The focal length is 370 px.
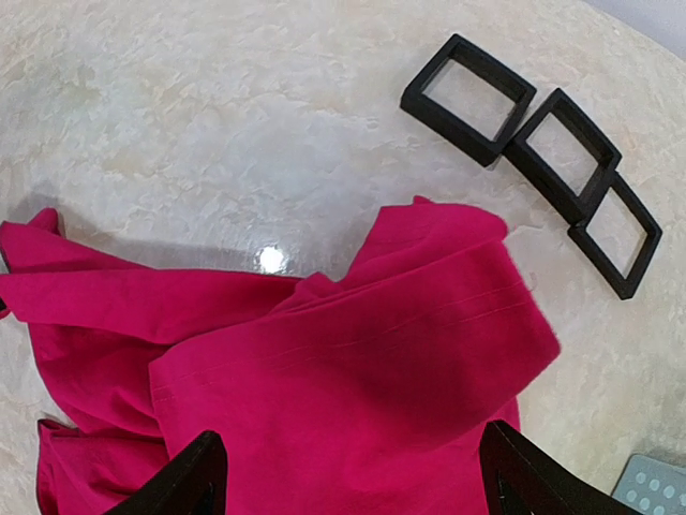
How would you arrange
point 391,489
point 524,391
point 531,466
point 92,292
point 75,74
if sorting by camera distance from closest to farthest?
point 531,466
point 391,489
point 92,292
point 524,391
point 75,74

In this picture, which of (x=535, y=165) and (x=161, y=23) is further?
(x=161, y=23)

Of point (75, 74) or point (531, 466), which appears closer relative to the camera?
point (531, 466)

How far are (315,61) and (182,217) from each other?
13.5 cm

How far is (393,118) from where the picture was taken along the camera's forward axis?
0.219 meters

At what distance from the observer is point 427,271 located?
12.0 centimetres

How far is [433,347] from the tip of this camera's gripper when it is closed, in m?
0.045

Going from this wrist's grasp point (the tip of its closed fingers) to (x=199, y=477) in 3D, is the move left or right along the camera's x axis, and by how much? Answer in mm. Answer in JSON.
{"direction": "left", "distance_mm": 37}

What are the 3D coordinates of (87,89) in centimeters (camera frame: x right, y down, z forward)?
(-20.3, -13.2, 21.7)

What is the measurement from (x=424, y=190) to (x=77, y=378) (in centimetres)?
22.7

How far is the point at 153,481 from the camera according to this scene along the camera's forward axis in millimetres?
63

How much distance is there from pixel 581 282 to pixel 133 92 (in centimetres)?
34.0

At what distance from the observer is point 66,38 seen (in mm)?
226

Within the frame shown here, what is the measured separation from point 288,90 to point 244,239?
0.101 m

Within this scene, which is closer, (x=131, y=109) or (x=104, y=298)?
(x=104, y=298)

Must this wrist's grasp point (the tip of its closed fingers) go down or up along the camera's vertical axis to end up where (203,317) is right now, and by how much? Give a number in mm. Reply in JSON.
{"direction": "up", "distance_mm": 22}

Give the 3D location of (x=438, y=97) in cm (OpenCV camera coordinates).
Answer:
(6.2, -10.6, 22.1)

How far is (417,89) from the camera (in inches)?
7.93

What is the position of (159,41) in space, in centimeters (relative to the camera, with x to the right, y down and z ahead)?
(-14.4, -16.7, 22.4)

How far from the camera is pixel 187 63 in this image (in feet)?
0.726

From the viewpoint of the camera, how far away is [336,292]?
5.42 inches

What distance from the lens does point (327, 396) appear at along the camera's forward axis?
5.18 inches

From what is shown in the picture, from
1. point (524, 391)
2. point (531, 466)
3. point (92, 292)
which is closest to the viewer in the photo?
point (531, 466)

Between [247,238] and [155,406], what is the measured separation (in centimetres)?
10.5

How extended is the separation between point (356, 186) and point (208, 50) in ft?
0.496

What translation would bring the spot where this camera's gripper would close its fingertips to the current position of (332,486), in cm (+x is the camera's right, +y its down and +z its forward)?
(-0.7, 4.7, 4.4)

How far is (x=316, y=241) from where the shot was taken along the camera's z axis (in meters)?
0.206
